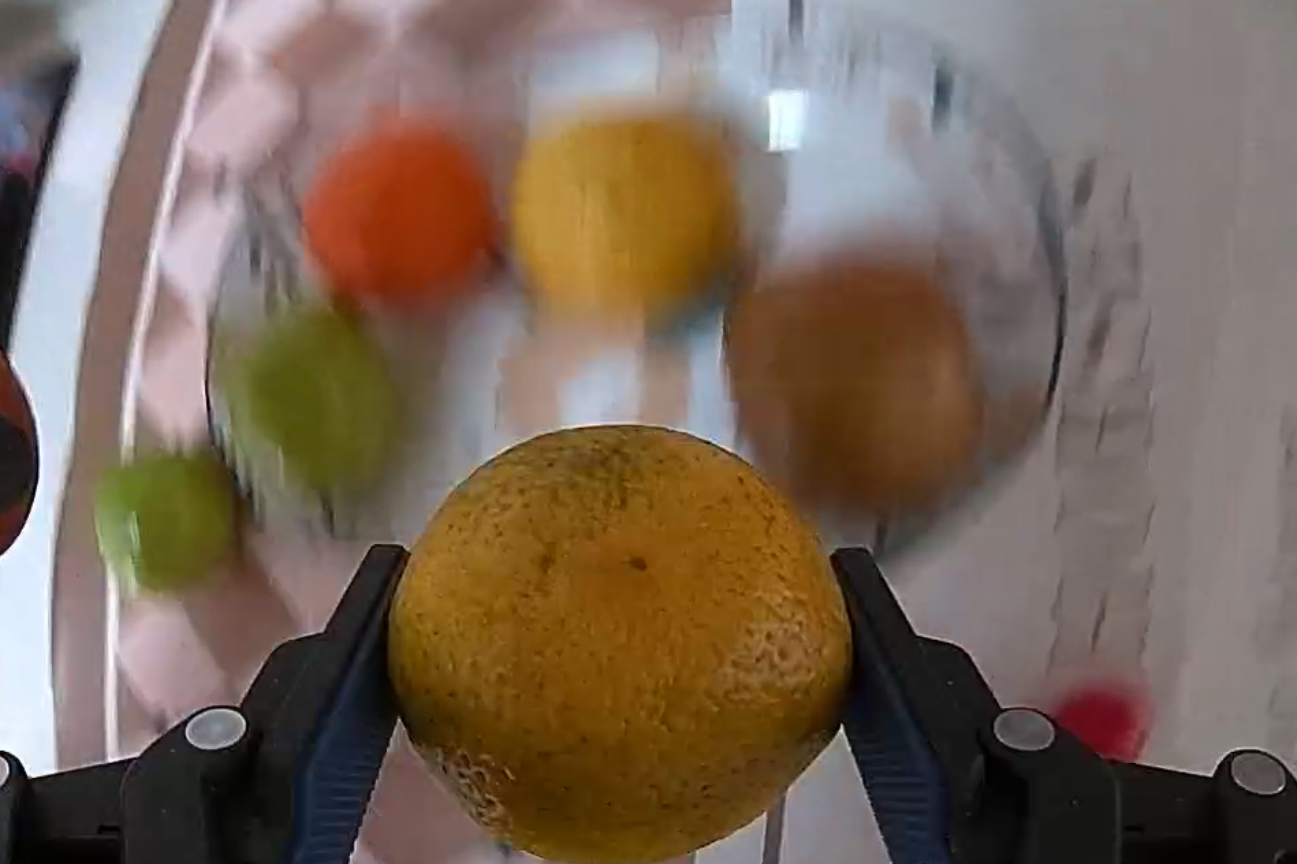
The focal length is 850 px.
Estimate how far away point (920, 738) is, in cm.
7.1
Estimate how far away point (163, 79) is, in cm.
37.5
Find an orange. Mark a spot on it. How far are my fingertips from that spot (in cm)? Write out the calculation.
Where the fingertips would meet: at (623, 579), depth: about 12.9 cm
Orange: at (398, 216), depth: about 23.3 cm
Forward = object depth - fingertip depth = 23.3 - 12.9 = 10.4 cm
Right of the fingertips: about -6.3 cm
Down from the fingertips: about -7.3 cm
Straight-line distance = sqrt(forward^2 + right^2 + down^2) = sqrt(10.4^2 + (-6.3)^2 + (-7.3)^2) = 14.2 cm
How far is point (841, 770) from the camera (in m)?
0.206
